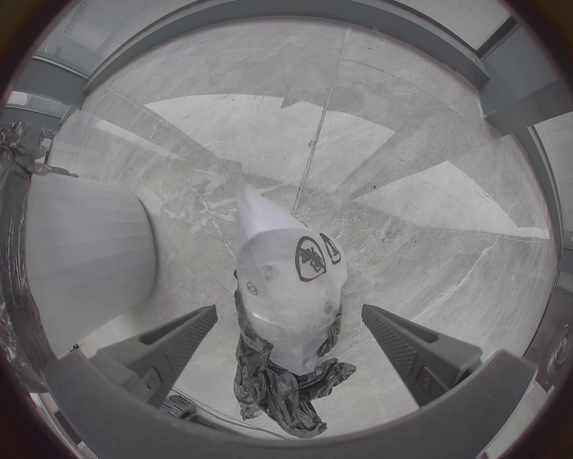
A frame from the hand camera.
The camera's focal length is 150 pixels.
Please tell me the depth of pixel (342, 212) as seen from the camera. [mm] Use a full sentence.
Pixel (342, 212) has a depth from the camera of 144 mm.

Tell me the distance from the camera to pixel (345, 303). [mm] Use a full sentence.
The camera's distance to pixel (345, 303) comes out to 149 mm.

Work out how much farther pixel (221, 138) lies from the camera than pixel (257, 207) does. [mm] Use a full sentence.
The distance from the camera to pixel (221, 138) exceeds that to pixel (257, 207) by 81 mm.

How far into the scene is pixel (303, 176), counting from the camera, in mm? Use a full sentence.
The image puts pixel (303, 176) at a depth of 145 mm.

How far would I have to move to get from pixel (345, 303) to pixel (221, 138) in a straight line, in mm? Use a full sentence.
The actual distance between pixel (345, 303) and pixel (221, 138) is close to 226 mm.

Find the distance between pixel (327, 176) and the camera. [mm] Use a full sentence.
The camera's distance to pixel (327, 176) comes out to 142 mm.

